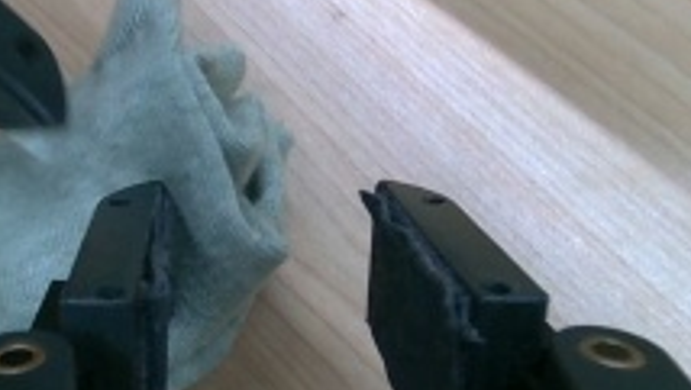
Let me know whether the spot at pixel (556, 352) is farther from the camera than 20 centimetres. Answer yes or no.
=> No
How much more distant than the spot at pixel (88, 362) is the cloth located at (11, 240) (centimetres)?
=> 2.5
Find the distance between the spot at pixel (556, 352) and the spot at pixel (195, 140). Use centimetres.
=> 4.6
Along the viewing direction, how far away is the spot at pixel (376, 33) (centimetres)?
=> 15.2
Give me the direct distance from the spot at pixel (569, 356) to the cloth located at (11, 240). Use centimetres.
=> 6.9
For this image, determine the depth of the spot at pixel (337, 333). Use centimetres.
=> 13.1
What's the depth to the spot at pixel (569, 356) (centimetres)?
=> 7.2
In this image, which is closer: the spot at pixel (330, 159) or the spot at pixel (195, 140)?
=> spot at pixel (195, 140)
